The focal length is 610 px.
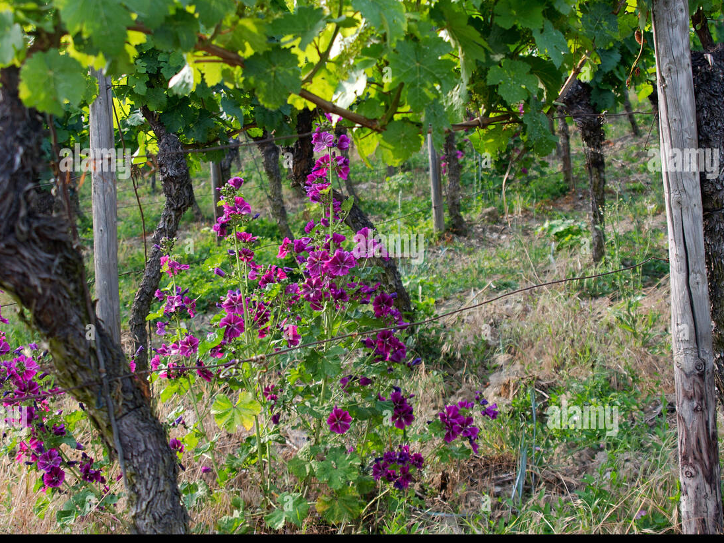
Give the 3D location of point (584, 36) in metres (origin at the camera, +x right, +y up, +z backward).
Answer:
(0.81, 0.85, -2.17)

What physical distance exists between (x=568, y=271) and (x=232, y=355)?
355cm

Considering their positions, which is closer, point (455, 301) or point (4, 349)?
point (4, 349)

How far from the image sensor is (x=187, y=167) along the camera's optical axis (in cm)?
410

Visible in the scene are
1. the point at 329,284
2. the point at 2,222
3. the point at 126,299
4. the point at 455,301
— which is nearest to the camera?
the point at 2,222

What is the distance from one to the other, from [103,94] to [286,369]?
176cm

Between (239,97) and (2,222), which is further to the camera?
(239,97)

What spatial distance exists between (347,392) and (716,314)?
1595 mm

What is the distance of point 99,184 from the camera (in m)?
3.27

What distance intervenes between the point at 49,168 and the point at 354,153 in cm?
1432

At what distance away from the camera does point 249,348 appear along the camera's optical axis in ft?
8.18

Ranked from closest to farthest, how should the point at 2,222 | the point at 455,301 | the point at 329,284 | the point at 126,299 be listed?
the point at 2,222 < the point at 329,284 < the point at 455,301 < the point at 126,299

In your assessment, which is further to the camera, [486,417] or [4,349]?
[486,417]

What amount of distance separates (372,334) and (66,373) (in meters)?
1.20

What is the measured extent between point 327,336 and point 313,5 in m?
1.24

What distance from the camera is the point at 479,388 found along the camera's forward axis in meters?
3.81

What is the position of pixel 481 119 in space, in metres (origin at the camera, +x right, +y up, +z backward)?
(0.43, 0.54, -2.15)

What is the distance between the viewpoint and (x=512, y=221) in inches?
289

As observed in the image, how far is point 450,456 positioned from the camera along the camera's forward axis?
2457 mm

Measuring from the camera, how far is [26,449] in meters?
2.35

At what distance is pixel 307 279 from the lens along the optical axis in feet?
7.86

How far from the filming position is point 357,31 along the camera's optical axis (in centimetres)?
168

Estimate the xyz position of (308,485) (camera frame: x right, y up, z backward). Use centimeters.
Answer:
(-23, -92, -259)
